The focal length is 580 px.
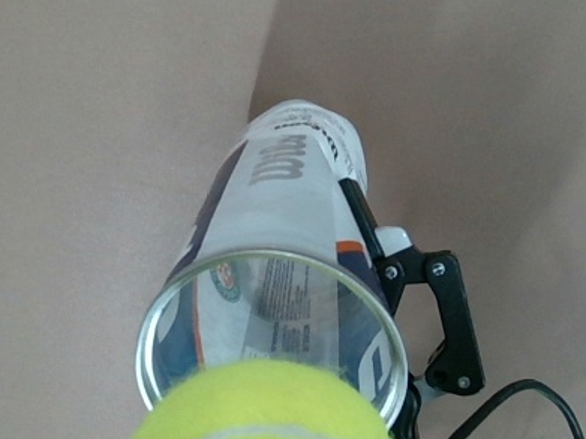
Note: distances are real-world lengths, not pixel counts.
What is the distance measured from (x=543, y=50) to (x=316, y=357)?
0.248m

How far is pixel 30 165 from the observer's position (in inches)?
13.90

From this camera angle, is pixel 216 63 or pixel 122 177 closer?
pixel 216 63

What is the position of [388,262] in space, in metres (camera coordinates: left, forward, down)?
(-0.039, 0.233, 0.018)

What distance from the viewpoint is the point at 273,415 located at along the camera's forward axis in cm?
11.2

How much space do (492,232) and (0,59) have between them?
12.12 inches

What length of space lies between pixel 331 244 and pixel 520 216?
0.847 feet

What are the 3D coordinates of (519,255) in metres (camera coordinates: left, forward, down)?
(-0.153, 0.386, 0.024)

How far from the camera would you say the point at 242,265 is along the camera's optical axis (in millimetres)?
152

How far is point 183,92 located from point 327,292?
21.3cm

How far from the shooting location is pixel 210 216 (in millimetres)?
170

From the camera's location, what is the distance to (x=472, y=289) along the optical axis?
399 mm

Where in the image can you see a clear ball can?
(276,303)

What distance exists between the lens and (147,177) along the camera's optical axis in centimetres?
35.8

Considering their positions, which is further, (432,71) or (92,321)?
(92,321)

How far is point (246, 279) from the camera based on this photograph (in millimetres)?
154

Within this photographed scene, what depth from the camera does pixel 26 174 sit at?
35.6cm

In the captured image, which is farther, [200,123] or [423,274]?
[200,123]
